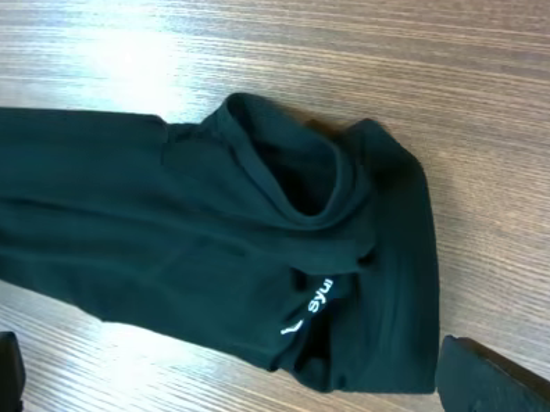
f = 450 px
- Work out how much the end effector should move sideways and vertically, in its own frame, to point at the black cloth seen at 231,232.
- Left: 0.8 cm; down: 9.2 cm.
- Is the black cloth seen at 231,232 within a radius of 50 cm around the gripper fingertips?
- Yep.
